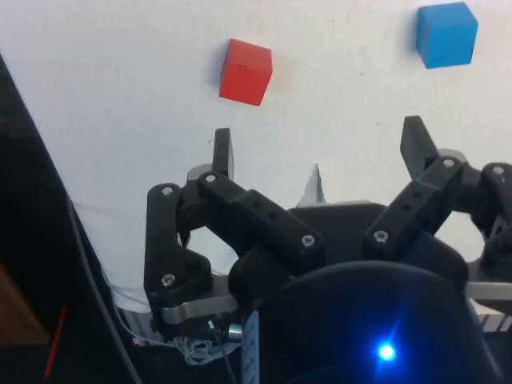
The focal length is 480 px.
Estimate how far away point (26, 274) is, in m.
1.789
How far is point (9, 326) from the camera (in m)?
1.610
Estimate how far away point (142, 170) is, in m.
0.709
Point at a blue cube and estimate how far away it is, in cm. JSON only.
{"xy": [446, 26], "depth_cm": 50.8}
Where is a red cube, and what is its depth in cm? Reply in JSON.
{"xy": [246, 75], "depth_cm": 54.1}
